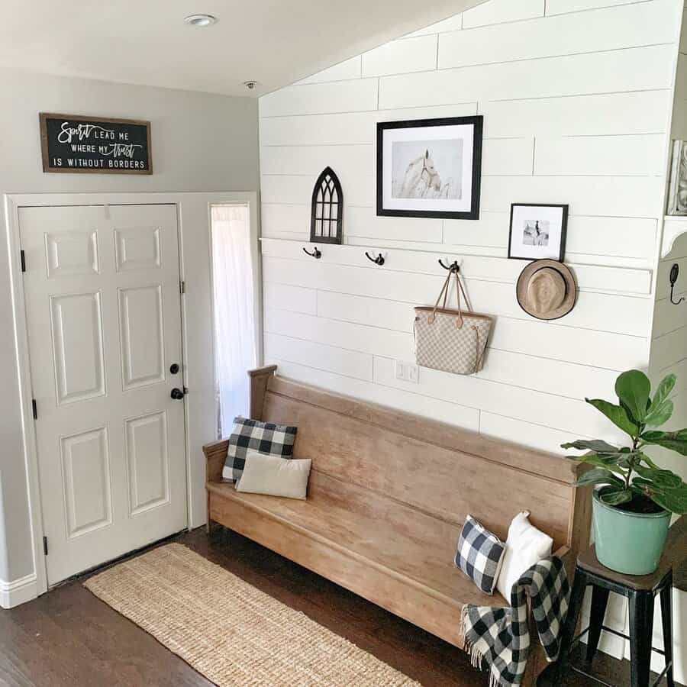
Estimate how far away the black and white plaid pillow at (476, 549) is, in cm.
290.4
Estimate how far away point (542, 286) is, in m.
2.895
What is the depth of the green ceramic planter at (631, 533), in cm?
244.7
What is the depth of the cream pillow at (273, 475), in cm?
375.0
